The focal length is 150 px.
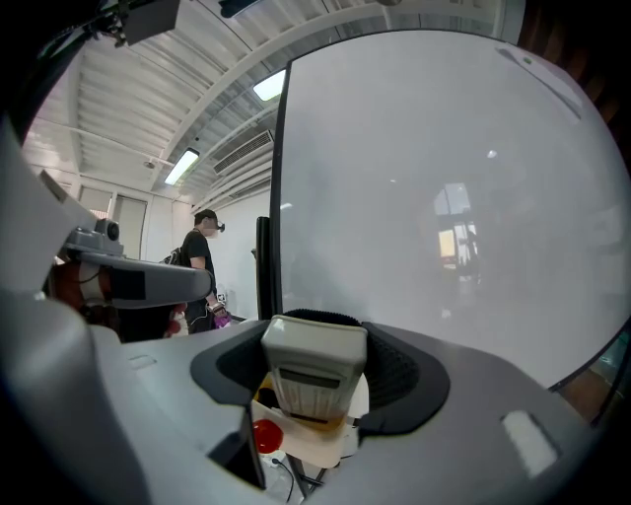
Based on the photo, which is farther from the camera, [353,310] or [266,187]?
[266,187]

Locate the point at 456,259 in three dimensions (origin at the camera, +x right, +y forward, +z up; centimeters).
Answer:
(14.9, 12.6, -1.0)

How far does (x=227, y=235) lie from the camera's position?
2798 millimetres

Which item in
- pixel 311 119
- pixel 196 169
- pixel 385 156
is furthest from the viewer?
pixel 196 169

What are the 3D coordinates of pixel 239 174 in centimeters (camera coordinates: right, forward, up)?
(-128.6, 211.4, 124.8)

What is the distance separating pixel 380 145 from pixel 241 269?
288.2 centimetres

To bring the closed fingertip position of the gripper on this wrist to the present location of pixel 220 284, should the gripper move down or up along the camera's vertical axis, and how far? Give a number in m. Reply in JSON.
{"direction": "down", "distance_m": 0.671}

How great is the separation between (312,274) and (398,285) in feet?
0.345

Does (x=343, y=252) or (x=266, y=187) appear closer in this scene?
(x=343, y=252)

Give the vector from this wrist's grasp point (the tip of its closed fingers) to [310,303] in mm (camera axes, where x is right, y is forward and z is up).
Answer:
(-3, 83, -16)

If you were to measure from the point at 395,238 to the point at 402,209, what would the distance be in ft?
0.112

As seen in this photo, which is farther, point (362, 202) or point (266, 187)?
point (266, 187)

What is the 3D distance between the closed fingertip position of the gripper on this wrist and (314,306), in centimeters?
8.3

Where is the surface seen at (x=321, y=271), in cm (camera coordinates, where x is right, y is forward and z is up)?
(0.5, 18.7, -2.7)

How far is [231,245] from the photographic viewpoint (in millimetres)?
2720

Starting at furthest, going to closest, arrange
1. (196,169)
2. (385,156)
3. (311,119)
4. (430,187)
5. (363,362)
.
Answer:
(196,169), (311,119), (385,156), (430,187), (363,362)

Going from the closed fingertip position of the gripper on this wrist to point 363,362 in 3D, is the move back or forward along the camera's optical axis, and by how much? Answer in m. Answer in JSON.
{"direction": "back", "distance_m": 0.045}

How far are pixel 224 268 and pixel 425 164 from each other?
337.5cm

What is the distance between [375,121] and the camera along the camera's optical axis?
0.168 metres

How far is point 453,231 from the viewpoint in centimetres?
12.9

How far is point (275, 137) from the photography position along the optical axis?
0.772 ft

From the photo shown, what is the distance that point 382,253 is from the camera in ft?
0.525

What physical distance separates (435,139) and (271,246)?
0.886ft

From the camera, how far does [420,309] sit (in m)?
0.139

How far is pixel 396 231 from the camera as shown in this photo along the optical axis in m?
0.155

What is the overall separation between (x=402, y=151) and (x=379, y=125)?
0.056 metres

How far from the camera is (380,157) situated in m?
0.165
